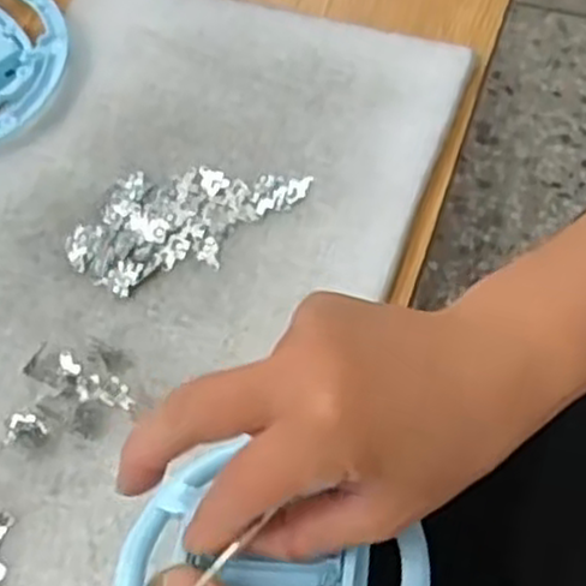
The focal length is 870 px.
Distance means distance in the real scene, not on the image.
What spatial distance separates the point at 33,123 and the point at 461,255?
819 millimetres

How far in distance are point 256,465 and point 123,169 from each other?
20.3 centimetres

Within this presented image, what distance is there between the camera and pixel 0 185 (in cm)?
42.0

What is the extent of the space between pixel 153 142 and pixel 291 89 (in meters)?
0.07

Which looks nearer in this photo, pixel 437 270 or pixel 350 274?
pixel 350 274

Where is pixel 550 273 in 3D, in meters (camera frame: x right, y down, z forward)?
(0.090, -0.007, 0.295)

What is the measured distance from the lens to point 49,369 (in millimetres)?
381

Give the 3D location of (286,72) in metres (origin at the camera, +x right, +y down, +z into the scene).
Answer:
(-0.003, -0.109, 0.425)

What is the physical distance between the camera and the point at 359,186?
396 millimetres

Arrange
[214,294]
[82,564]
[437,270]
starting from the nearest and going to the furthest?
[82,564] → [214,294] → [437,270]

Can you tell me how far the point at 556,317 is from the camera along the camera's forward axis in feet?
0.93

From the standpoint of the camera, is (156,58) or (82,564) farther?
(156,58)

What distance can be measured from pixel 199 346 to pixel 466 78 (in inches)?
7.09

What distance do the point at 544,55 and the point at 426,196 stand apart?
3.100ft

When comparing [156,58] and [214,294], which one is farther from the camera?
[156,58]

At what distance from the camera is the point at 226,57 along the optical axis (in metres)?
0.43

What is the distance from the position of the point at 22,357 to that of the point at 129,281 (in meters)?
0.05

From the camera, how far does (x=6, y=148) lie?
0.43 meters

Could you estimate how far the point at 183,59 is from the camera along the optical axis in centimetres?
43.8

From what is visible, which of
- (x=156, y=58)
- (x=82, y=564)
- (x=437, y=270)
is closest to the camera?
(x=82, y=564)

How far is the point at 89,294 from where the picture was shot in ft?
1.29

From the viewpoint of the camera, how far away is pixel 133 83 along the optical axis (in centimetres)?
43.4

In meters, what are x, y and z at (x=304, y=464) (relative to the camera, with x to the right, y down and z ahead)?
(0.004, 0.048, 0.253)
